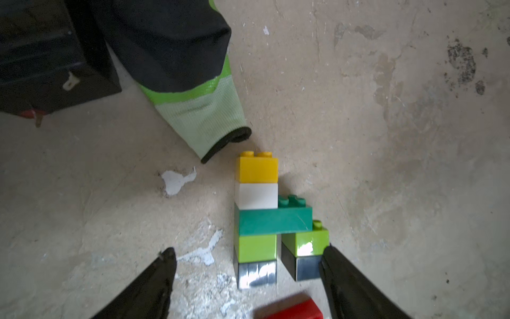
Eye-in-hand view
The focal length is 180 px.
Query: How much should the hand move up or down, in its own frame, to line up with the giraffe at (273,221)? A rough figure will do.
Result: Go 2 cm down.
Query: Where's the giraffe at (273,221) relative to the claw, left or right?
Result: My answer: right.
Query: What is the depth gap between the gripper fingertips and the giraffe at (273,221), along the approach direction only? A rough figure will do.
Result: Around 4 cm to go.
